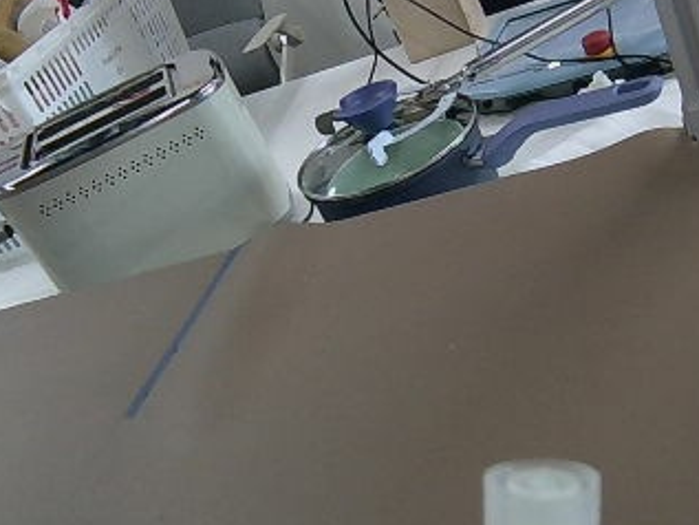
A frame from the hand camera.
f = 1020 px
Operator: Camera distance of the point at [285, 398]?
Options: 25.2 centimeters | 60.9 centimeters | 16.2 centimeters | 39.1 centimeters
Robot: 60.9 centimeters
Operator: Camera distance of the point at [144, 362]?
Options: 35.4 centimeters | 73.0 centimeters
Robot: 73.0 centimeters
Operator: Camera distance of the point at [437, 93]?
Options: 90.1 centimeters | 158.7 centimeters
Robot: 90.1 centimeters
